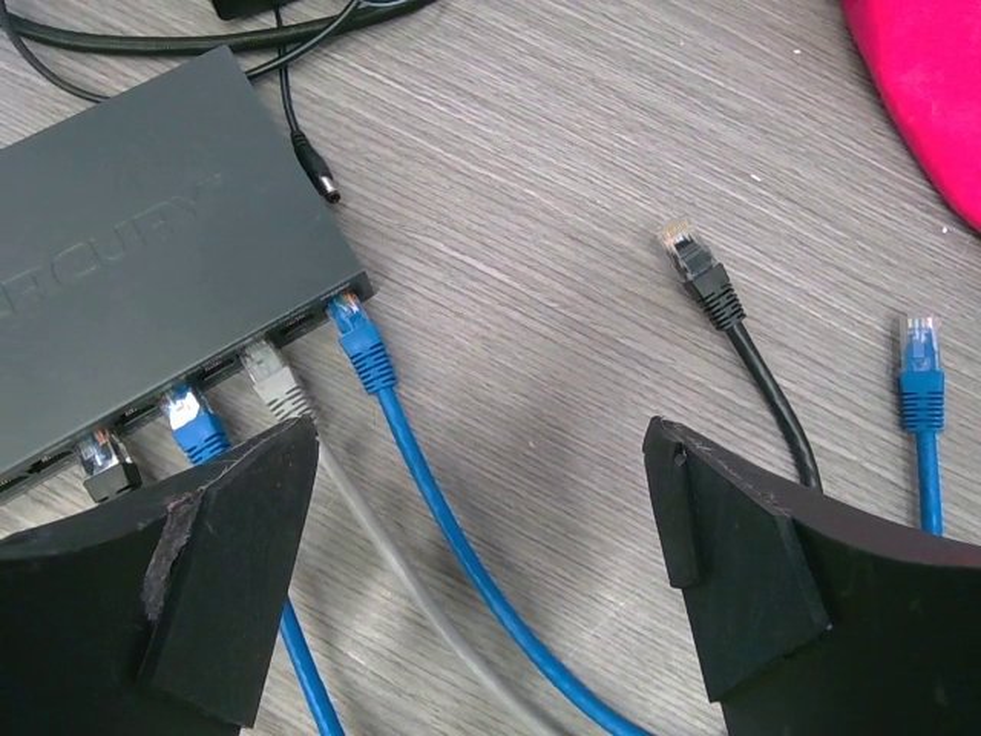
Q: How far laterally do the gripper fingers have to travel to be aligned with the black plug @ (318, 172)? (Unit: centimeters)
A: Approximately 6.2 cm left.
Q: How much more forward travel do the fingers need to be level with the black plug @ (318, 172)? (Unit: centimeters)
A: 11.5 cm in the pointing direction.
